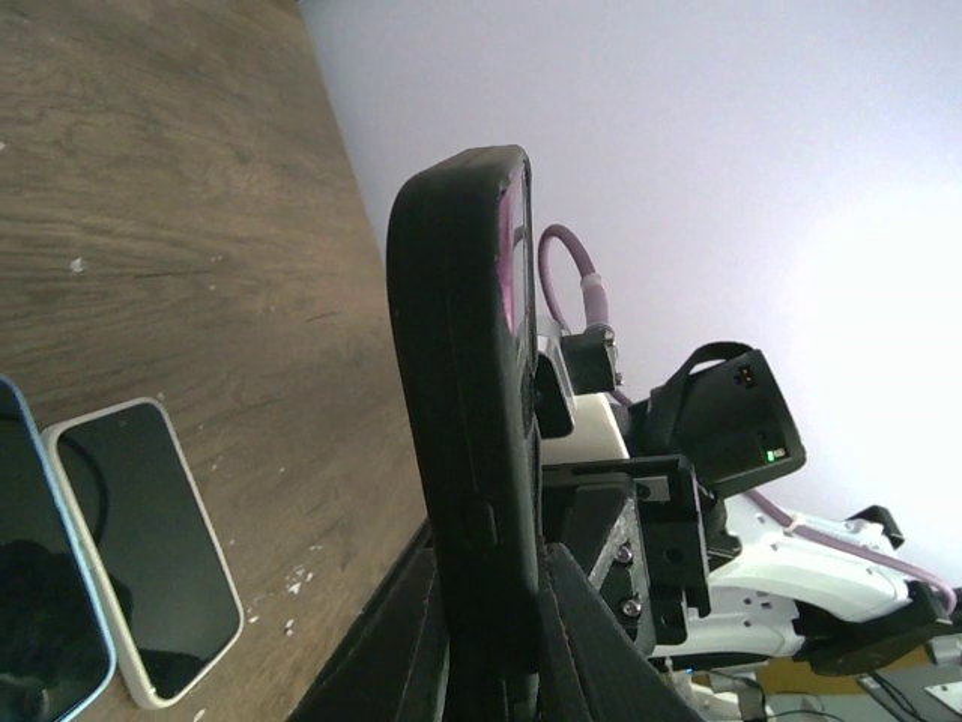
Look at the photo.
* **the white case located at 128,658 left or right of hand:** left
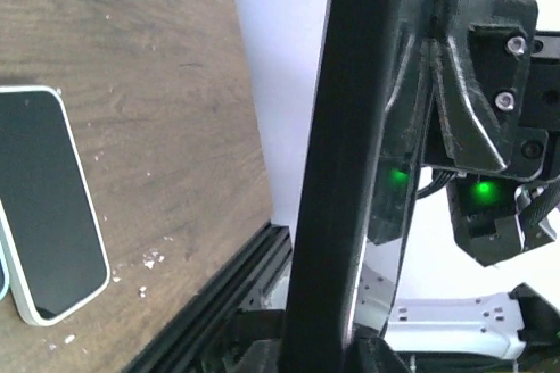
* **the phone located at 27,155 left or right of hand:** left
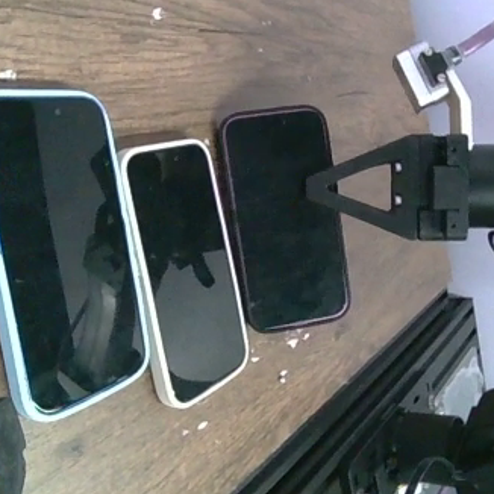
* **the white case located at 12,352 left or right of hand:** left
